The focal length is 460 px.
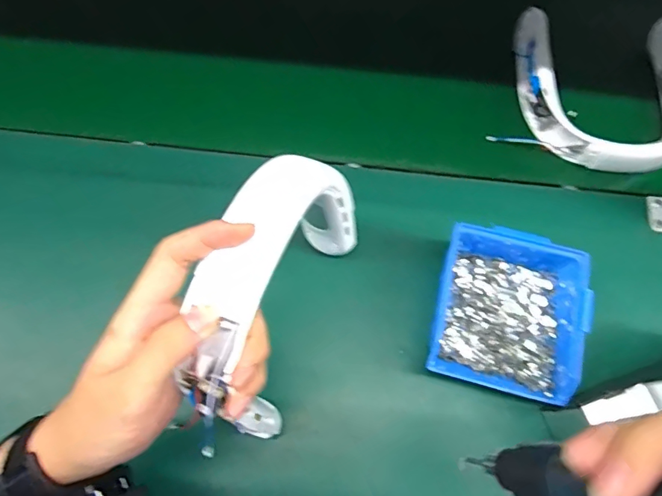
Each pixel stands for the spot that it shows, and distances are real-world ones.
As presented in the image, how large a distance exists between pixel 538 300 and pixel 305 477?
27.2cm

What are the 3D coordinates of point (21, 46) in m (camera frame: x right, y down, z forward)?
(-0.404, -0.263, 0.605)

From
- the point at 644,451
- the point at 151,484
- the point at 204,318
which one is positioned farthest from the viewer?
the point at 151,484

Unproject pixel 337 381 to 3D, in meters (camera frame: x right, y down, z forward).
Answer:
(0.006, 0.129, 0.450)

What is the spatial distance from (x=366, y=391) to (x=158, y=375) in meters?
0.241

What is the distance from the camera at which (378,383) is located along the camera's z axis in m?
0.443

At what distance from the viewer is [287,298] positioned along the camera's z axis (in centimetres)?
47.8

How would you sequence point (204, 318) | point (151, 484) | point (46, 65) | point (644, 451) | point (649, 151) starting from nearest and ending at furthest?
point (644, 451), point (204, 318), point (151, 484), point (649, 151), point (46, 65)

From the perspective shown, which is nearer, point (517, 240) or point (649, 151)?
point (517, 240)

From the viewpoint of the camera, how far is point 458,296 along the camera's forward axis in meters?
0.445

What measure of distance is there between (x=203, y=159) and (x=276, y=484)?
1.141ft

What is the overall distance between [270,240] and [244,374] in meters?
0.078

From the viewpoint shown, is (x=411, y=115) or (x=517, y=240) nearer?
(x=517, y=240)

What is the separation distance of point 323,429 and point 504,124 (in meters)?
0.420

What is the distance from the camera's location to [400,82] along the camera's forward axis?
1.940ft

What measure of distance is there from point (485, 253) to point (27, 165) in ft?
1.658

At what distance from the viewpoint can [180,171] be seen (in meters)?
0.532

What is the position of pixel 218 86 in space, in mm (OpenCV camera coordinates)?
(-146, -210, 603)

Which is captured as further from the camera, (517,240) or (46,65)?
(46,65)

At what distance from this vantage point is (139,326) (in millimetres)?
255

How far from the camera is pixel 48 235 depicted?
52.7 centimetres

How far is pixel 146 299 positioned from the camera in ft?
0.851

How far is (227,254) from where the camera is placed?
275 mm
